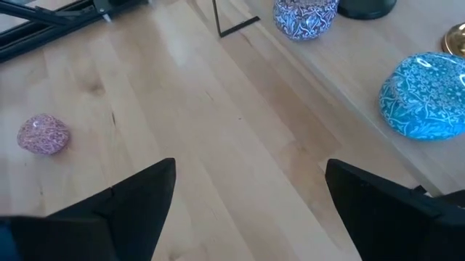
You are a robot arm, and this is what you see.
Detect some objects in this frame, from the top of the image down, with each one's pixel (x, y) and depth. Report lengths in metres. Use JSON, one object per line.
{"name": "purple patterned round object", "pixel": [298, 19], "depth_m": 0.219}
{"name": "black metal bracket", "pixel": [240, 26], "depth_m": 0.481}
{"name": "black metal bracket", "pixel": [43, 26], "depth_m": 0.527}
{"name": "blue white patterned container", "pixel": [423, 98], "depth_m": 0.157}
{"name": "purple patterned round object", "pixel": [43, 133], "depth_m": 0.363}

